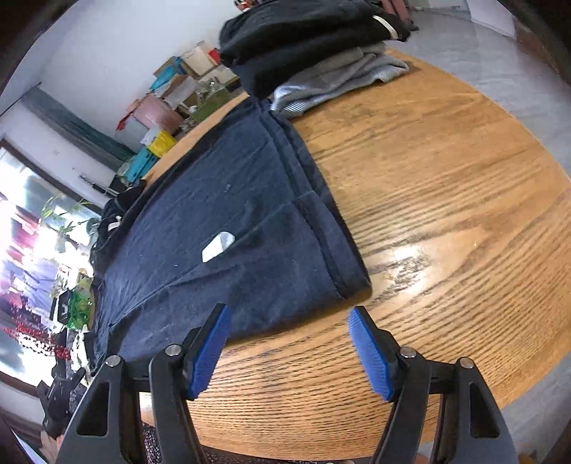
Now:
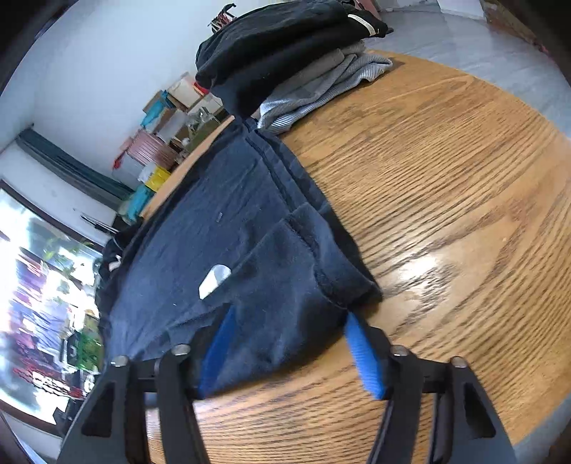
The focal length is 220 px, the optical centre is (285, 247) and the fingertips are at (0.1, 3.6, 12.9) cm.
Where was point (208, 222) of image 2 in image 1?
[216, 192]
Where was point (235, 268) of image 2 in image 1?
[241, 238]
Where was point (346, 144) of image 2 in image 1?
[351, 138]
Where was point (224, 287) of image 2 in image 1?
[229, 253]
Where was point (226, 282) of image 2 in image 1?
[231, 249]
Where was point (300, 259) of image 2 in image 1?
[304, 239]
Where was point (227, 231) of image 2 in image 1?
[234, 202]
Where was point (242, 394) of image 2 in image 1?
[234, 349]
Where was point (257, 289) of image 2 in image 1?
[261, 259]
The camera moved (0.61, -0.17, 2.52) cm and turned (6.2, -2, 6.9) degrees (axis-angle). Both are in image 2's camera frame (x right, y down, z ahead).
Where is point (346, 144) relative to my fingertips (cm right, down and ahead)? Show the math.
Same point in image 1: (351, 138)
Lens distortion: too large to triangulate
Depth by eye ≈ 18.7 cm
Right of the camera ≈ 5.8 cm
Down from the camera ≈ -9.9 cm
From the fingertips = (right, down, depth) - fingertips = (5.8, -9.9, 18.7) - (0.1, 3.6, 12.9) = (5.7, -13.5, 5.8) cm
Between the fingers? no
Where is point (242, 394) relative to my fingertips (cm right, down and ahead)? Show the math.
Same point in image 1: (234, 349)
Lens distortion: too large to triangulate
Depth by eye ≈ 13.6 cm
Right of the camera ≈ -3.2 cm
Down from the camera ≈ 11.1 cm
From the fingertips = (right, down, depth) - fingertips = (-3.2, 11.1, 13.6) - (0.1, 3.6, 12.9) = (-3.3, 7.5, 0.7) cm
Between the fingers? no
